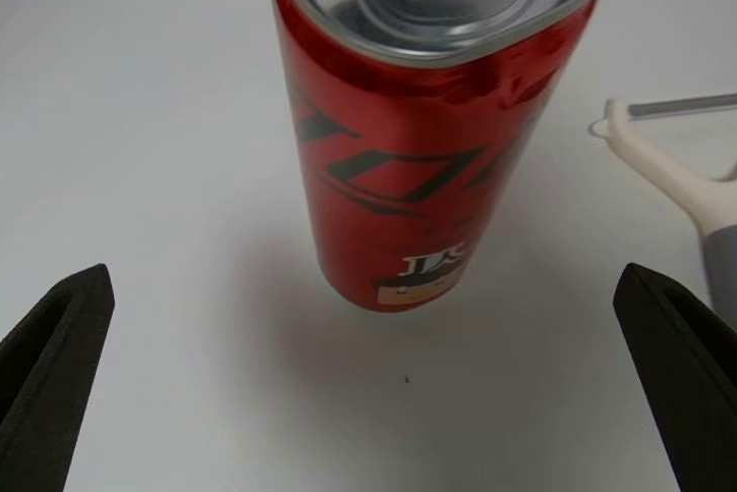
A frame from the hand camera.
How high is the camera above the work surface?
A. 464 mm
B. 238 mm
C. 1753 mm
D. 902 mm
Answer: B
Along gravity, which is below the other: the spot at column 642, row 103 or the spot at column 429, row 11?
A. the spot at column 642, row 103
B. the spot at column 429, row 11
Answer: A
